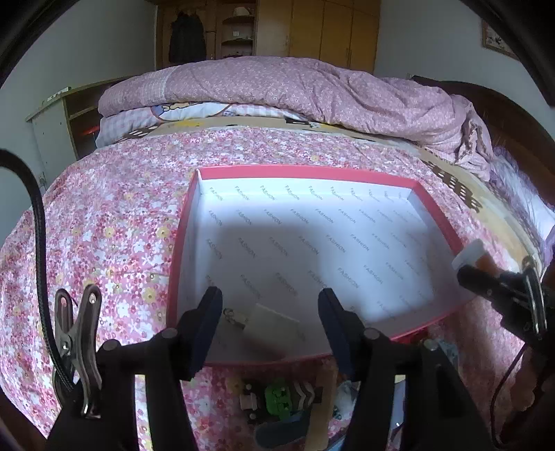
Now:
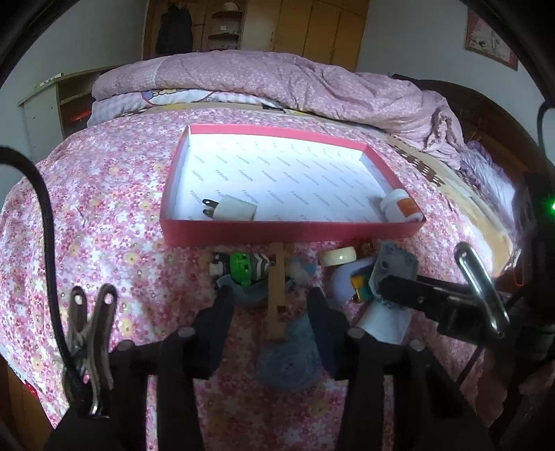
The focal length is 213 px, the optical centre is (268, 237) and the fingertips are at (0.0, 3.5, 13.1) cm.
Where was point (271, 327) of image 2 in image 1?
out of view
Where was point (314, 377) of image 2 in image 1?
out of view
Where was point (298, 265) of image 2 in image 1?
[348, 397]
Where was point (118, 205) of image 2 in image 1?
[117, 290]
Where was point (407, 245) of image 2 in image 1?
[458, 317]
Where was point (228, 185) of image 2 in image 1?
[256, 266]
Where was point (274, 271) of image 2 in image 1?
[319, 408]
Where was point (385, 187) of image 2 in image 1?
[438, 239]
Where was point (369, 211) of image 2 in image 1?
[424, 279]
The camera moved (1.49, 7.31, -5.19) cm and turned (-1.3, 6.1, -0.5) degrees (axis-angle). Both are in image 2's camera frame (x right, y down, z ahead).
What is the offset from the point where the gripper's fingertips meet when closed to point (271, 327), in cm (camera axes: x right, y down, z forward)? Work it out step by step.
Same point in image 1: out of view, so can't triangulate
Depth ≈ 12.4 cm
Right of the camera ≈ 0.2 cm
Down from the camera ≈ 5.6 cm
Offset = (right, down, depth) − fingertips = (0.2, 5.6, 12.4) − (0.0, 3.5, 13.1) = (0.2, 2.1, -0.7) cm
If I closed now, would that point be between the fingertips? no
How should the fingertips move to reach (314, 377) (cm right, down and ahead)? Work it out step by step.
Same point in image 1: out of view, so can't triangulate
Depth ≈ 11.3 cm
Right of the camera ≈ 3.0 cm
Down from the camera ≈ 9.0 cm
Offset = (right, down, depth) − fingertips = (3.0, 9.0, 11.3) − (0.0, 3.5, 13.1) = (3.0, 5.5, -1.8) cm
If I closed now, would that point be between the fingertips? no
